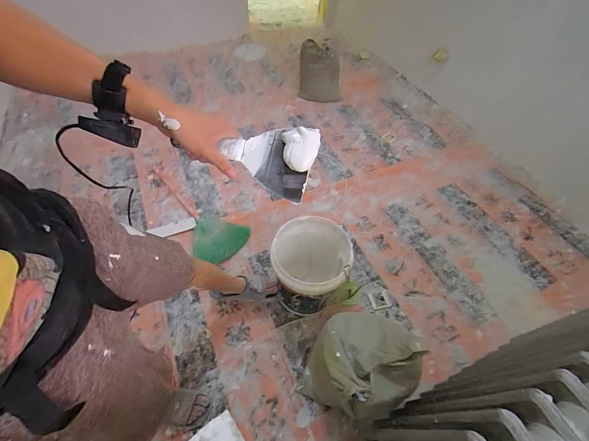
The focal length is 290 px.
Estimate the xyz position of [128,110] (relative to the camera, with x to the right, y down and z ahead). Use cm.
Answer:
(-22.4, -14.9, 39.2)

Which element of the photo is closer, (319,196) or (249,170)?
(249,170)

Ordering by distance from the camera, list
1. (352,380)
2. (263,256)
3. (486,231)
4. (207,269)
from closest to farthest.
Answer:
1. (352,380)
2. (207,269)
3. (263,256)
4. (486,231)

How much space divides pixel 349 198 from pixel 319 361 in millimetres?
992

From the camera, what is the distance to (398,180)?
1.811m

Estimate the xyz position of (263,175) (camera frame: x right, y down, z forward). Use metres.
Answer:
(-0.047, -0.070, 0.447)

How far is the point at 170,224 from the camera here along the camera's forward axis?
1519mm

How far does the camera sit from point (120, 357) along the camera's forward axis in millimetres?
544

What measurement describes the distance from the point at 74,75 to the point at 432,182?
1.848m

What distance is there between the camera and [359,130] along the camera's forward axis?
210.1 centimetres

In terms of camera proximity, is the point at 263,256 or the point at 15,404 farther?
the point at 263,256

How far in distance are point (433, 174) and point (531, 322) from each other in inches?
37.18

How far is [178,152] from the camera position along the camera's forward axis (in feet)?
6.318

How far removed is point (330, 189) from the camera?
5.726 feet

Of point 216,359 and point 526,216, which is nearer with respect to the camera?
point 216,359

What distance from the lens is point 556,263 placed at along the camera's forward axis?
59.47 inches

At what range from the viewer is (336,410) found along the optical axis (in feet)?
3.476

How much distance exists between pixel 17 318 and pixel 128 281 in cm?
39.3

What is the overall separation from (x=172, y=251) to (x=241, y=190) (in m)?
0.980

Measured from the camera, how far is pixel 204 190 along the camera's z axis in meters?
1.725

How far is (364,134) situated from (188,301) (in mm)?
1560

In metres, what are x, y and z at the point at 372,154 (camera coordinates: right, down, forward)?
(0.525, -0.452, 1.972)

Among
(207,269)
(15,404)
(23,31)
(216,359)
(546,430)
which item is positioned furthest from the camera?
(216,359)
